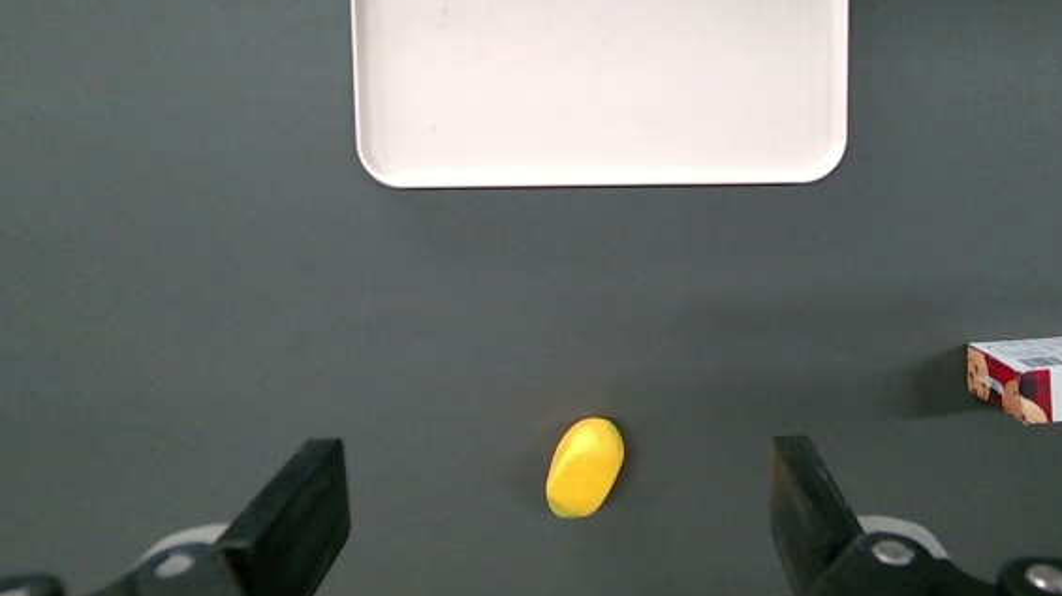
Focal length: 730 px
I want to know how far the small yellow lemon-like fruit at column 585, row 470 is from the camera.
526 mm
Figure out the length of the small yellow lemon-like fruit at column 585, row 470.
77 mm
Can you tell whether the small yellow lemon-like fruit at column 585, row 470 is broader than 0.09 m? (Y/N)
N
